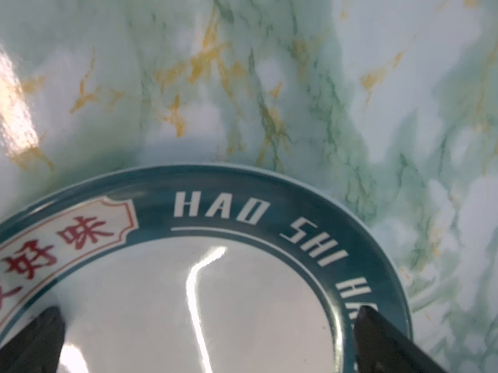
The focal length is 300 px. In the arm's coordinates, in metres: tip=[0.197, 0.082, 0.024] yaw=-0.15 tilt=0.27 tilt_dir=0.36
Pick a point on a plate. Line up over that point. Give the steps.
Plate: pixel (210, 274)
Where the gripper would land: (192, 280)
Gap right in the picture ≈ 0.007 m
Gap up in the picture ≈ 0.001 m
Picture right, in the arm's axes = (cos(yaw), sin(yaw)) = (cos(-0.15), sin(-0.15)) = (0.989, -0.149)
Picture up, in the arm's axes = (-sin(yaw), cos(yaw)) = (0.149, 0.989)
Move = gap right × picture right + gap up × picture up = 0.007 × (0.989, -0.149) + 0.001 × (0.149, 0.989) = (0.007, 0.000) m
Goal = tip + move = (0.197, 0.082) + (0.007, 0.000) = (0.204, 0.082) m
Distance to move = √(0.007² + 0.000²) = 0.007 m
Already lined up (within 0.02 m)? 0.007 < 0.02, so yes
